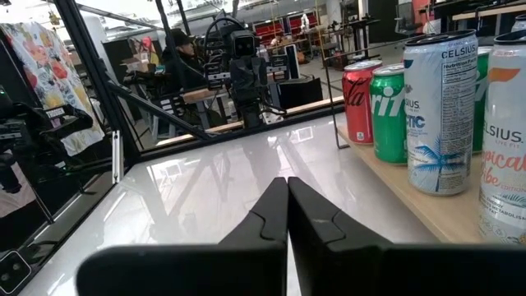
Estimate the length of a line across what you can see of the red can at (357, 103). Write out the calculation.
Actual size ≈ 12.5 cm
Endpoints: (353, 142), (363, 62)
Apparent size = sqrt((363 - 353)^2 + (142 - 62)^2) = 81 px
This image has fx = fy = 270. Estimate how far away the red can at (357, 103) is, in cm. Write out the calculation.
Distance = focal length * actual size / apparent size = 270 * 12.5 / 81 = 41.7 cm
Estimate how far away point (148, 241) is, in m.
0.41
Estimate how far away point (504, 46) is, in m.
0.16
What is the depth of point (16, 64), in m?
2.44
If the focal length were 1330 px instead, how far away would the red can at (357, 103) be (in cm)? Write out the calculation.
Distance = focal length * actual size / apparent size = 1330 * 12.5 / 81 = 205.2 cm
